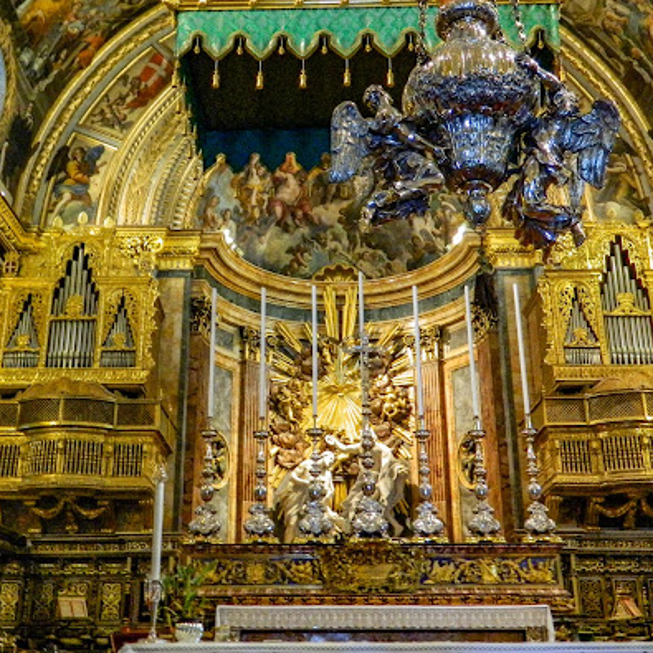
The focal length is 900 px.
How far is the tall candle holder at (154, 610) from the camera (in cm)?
525.0
